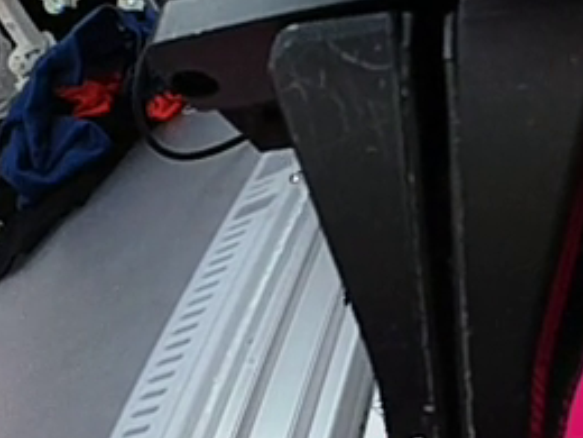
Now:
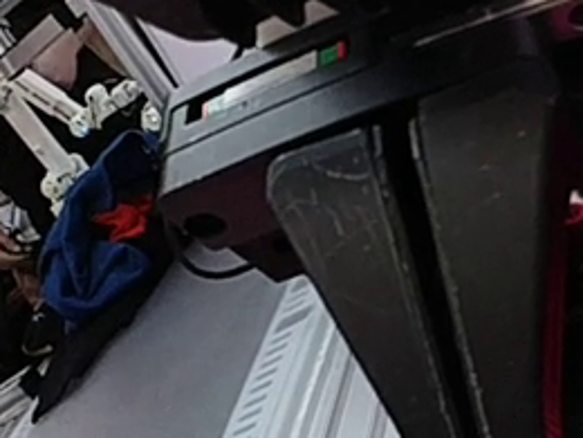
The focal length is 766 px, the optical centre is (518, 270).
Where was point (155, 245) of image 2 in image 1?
[120, 124]
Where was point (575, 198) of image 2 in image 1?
moved
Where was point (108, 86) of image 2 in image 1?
out of view
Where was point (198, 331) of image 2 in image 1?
[154, 213]
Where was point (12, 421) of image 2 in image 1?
out of view
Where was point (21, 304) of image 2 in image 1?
out of view
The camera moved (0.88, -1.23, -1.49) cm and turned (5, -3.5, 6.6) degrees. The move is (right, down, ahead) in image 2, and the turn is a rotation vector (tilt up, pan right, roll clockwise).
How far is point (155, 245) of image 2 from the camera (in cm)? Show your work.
Same point in image 1: (120, 124)
Lens distortion: too large to triangulate
Depth by eye ≈ 72.9 cm
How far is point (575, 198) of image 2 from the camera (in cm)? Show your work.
Same point in image 1: it moved, so can't triangulate
Depth by eye ≈ 12.5 cm
